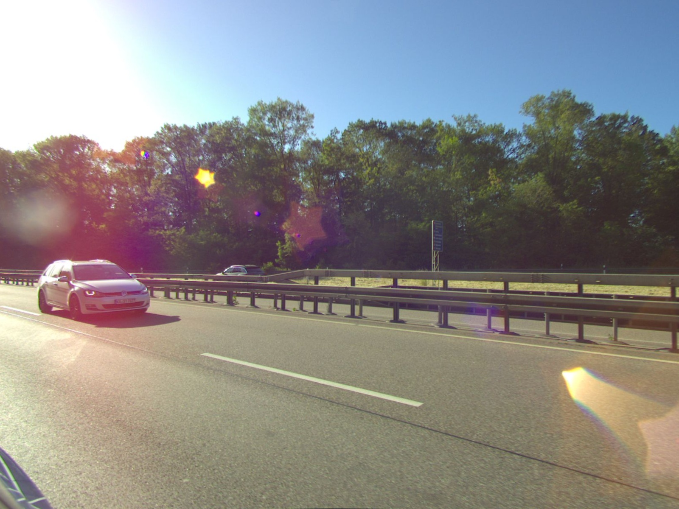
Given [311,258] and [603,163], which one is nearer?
[311,258]

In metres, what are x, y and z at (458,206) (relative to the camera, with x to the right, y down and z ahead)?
(19.14, -7.50, 68.14)

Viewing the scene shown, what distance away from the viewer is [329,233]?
58.1 m

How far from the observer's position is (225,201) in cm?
7336

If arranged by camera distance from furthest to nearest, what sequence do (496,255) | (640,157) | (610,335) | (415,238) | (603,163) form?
(603,163) → (640,157) → (415,238) → (496,255) → (610,335)

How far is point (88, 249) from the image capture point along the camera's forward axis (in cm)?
7416

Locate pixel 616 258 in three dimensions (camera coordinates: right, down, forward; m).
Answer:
(30.39, 0.36, 46.54)

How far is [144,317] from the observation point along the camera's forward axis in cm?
1114

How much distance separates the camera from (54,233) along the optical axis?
7464cm

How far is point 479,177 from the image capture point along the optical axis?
76579 millimetres

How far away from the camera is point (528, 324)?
1243 centimetres

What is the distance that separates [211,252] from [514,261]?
4386cm

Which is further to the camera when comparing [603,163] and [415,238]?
[603,163]

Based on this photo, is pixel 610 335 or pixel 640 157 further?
pixel 640 157

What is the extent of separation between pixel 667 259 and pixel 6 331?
55323mm

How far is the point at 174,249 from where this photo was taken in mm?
63737

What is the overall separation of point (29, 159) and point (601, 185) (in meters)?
97.1

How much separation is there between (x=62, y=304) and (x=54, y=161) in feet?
259

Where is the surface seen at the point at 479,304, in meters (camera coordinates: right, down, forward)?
(2.79, 0.97, 8.41)

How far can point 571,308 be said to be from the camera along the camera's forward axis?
24.3 ft

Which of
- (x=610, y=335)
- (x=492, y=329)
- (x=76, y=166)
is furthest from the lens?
(x=76, y=166)

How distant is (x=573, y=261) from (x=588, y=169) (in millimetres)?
20180

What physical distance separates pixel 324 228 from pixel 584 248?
31.6 meters
